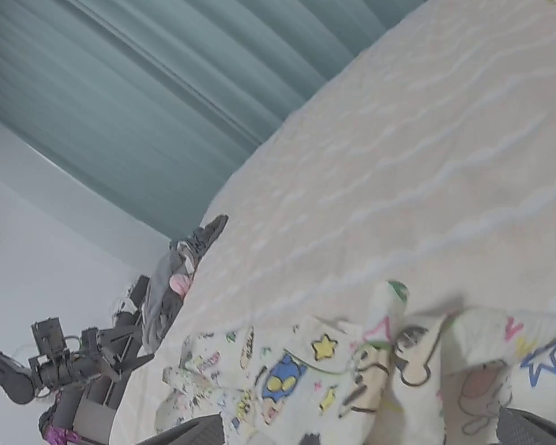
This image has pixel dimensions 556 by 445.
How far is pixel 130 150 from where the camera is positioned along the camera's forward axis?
7.163 ft

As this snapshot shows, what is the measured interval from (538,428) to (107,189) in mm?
3071

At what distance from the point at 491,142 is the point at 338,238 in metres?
0.188

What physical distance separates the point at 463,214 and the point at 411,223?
0.171 feet

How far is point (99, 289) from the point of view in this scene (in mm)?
2587

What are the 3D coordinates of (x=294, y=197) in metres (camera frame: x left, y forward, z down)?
(-0.029, 0.549, -0.045)

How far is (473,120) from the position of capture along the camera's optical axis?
24.5cm

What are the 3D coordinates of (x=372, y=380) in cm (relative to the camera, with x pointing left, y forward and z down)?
(-4.0, 11.4, 7.1)

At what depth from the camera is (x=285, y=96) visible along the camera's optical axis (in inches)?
62.15

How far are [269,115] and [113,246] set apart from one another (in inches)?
75.54

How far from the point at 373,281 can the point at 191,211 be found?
245.1 cm

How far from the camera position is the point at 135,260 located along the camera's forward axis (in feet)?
8.916

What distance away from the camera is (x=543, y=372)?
0.081 meters

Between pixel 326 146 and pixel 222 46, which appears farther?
pixel 222 46

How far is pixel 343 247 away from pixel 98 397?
9.082 ft

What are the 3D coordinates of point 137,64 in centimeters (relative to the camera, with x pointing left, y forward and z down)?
(86.3, 165.3, -93.8)

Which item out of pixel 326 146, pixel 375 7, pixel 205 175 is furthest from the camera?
pixel 205 175

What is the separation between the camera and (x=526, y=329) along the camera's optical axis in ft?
0.315

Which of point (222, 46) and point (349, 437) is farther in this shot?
point (222, 46)

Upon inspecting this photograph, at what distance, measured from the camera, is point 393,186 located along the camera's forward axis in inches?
11.66

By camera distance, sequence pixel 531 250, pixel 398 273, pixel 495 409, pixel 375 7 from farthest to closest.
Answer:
pixel 375 7, pixel 398 273, pixel 531 250, pixel 495 409

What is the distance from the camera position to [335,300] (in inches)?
10.29

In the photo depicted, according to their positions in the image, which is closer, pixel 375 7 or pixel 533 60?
pixel 533 60
